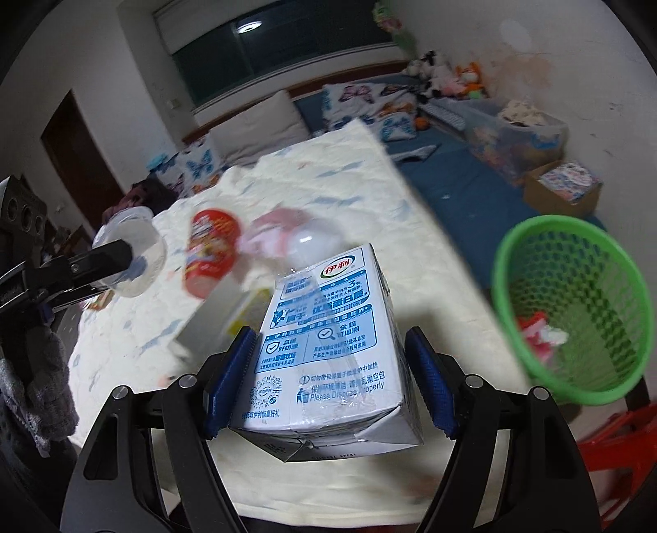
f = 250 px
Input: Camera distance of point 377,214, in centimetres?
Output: 31.7 centimetres.
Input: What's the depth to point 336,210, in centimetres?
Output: 35.1 centimetres.
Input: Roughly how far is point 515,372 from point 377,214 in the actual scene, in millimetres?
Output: 243 millimetres.
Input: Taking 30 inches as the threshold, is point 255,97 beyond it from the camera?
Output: Yes.
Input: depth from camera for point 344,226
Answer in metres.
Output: 0.318 metres.
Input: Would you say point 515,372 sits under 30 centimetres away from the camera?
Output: Yes.
